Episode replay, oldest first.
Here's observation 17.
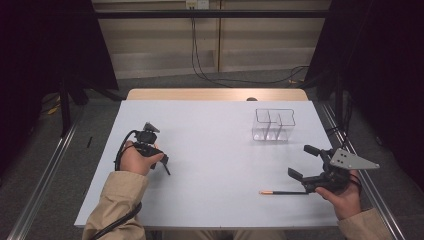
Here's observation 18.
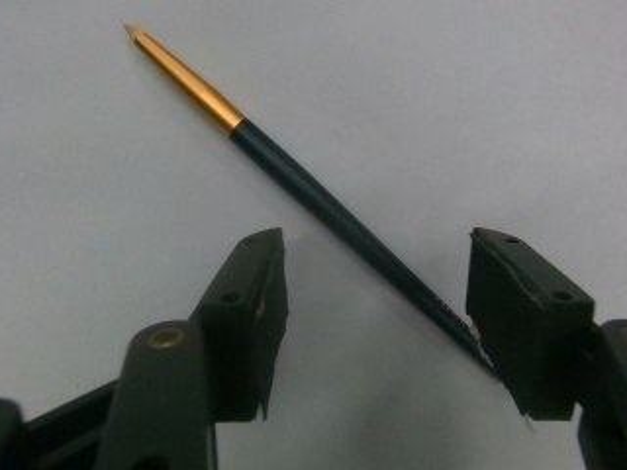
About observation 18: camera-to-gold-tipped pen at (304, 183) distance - 0.12 m
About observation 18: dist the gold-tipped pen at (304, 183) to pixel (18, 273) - 0.08 m
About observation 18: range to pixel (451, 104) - 0.13 m
